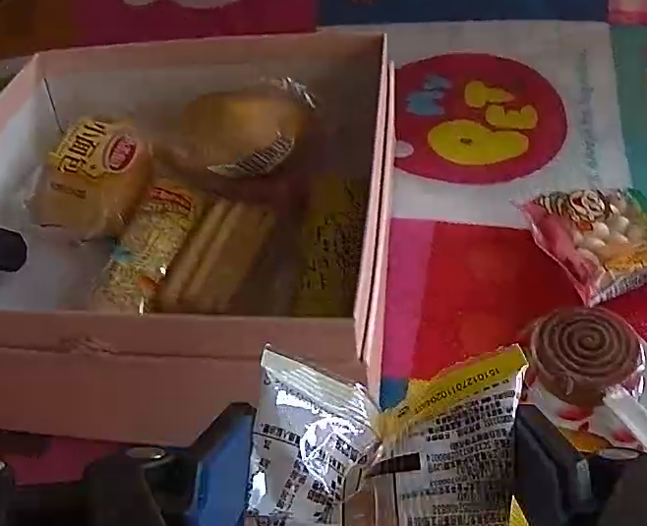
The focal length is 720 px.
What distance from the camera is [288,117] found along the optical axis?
0.328 meters

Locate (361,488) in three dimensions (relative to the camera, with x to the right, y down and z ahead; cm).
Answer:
(0.6, 4.1, 12.8)

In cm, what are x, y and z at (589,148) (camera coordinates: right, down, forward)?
(14.6, -6.3, 38.3)

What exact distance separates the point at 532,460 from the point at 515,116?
0.332 m

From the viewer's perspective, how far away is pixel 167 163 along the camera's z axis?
34.1 cm

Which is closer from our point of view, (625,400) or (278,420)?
(278,420)

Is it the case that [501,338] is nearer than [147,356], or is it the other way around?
[147,356]

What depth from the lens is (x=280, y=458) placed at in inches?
5.15

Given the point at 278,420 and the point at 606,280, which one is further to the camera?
the point at 606,280

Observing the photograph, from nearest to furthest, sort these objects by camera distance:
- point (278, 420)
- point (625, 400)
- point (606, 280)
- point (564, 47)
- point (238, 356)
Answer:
point (278, 420)
point (238, 356)
point (625, 400)
point (606, 280)
point (564, 47)

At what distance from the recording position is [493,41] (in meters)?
0.456

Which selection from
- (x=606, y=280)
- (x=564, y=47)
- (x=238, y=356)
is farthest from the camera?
(x=564, y=47)

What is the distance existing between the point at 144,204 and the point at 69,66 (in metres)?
0.108

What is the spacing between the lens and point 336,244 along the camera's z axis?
1.031 feet

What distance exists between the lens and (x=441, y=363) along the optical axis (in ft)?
0.928

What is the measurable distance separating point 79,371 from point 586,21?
1.254 ft

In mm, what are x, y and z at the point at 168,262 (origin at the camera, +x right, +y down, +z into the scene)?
(-65, 0, 306)

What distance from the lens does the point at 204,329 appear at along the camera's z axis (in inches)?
8.58

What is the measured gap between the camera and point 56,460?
0.262 meters

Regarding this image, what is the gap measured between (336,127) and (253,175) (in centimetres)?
6.6

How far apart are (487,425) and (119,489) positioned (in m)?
0.065

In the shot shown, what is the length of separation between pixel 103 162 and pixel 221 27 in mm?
212

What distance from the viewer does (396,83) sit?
0.447m
